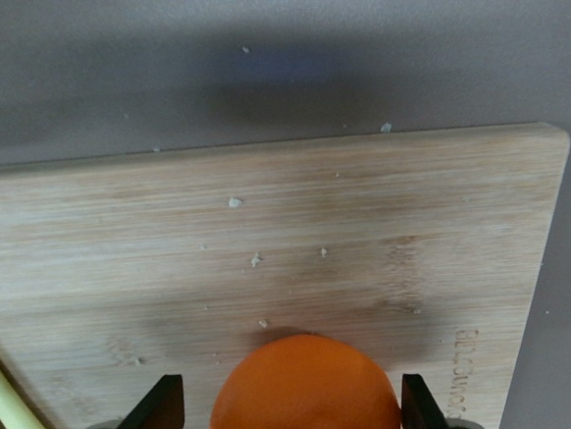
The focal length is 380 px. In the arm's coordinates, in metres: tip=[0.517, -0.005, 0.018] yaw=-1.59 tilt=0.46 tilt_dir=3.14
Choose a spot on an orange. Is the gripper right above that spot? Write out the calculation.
Orange: pixel (304, 406)
Going straight down, the gripper lands at: (294, 365)
Offset right in the image ~ 0.007 m
Offset up in the image ~ 0.025 m, ignoring height (the point only appears below the landing spot because of the viewpoint)
Image right, in the arm's axes = (cos(yaw), sin(yaw)) = (cos(-1.59), sin(-1.59)) = (-0.019, -1.000)
Image up, in the arm's axes = (-sin(yaw), cos(yaw)) = (1.000, -0.019)
Move = offset right * image right + offset up * image up = 0.007 * (-0.019, -1.000) + 0.025 * (1.000, -0.019) = (0.025, -0.007) m
Goal = tip + move = (0.517, -0.005) + (0.025, -0.007) = (0.542, -0.012) m
Distance to move = sqrt(0.025**2 + (-0.007)**2) = 0.026 m
Lined up (within 0.02 m)? 0.026 >= 0.02, so no
